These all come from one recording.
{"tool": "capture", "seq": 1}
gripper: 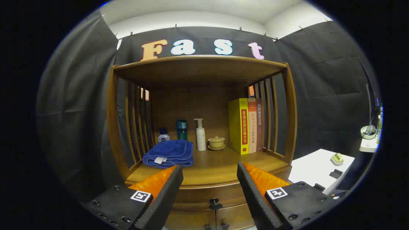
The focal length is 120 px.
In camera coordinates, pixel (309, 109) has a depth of 0.968 m.
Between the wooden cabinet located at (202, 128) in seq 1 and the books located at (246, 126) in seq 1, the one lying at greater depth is the wooden cabinet.
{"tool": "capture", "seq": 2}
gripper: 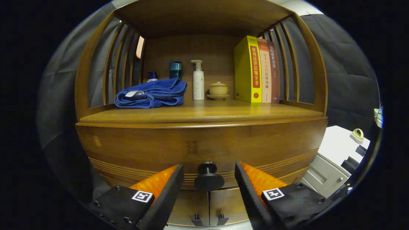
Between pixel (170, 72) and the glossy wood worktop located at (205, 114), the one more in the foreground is the glossy wood worktop located at (205, 114).
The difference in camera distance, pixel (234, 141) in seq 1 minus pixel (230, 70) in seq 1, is 0.181 m.
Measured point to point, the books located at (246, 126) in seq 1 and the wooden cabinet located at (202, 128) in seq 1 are 0.230 m apart.
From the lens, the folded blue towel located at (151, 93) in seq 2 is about 0.255 m away.
